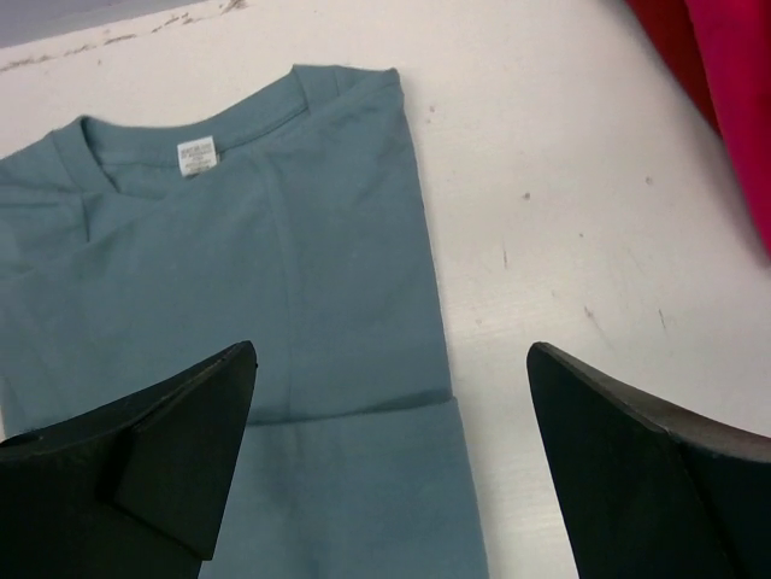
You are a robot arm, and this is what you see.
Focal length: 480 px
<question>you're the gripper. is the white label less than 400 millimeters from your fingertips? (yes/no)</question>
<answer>Yes</answer>
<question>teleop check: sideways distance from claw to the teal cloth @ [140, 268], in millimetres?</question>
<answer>left: 162</answer>
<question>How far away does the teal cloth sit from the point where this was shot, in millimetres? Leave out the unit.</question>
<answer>302</answer>
